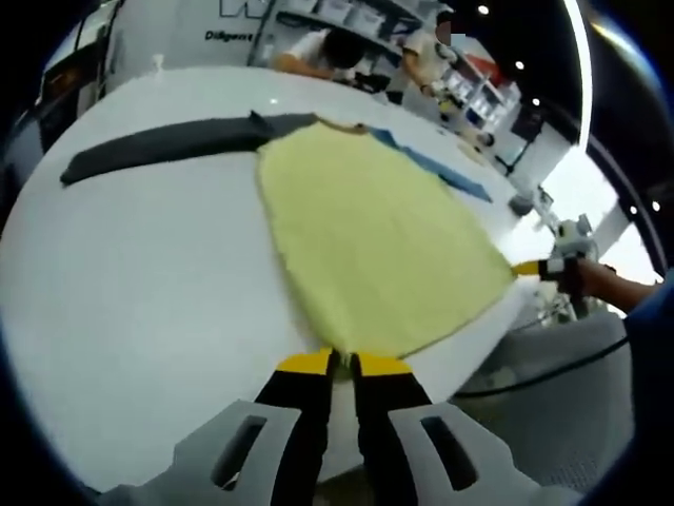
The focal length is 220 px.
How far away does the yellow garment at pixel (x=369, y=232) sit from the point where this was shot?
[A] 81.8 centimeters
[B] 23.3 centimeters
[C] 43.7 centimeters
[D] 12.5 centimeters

[B]

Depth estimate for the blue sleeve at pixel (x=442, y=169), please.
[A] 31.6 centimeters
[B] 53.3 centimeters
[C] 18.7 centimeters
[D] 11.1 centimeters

[B]

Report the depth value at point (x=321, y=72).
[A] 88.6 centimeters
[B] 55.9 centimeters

[A]

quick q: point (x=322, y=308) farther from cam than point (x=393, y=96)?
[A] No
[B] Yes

[A]

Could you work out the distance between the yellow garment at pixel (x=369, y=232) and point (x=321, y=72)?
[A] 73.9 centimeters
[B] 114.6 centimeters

[B]

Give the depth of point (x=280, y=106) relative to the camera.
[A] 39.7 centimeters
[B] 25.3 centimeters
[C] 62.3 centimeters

[A]

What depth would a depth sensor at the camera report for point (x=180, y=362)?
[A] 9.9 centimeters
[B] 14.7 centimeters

[A]

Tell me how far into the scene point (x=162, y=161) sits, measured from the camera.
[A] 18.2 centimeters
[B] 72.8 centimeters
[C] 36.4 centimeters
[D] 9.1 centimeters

[A]

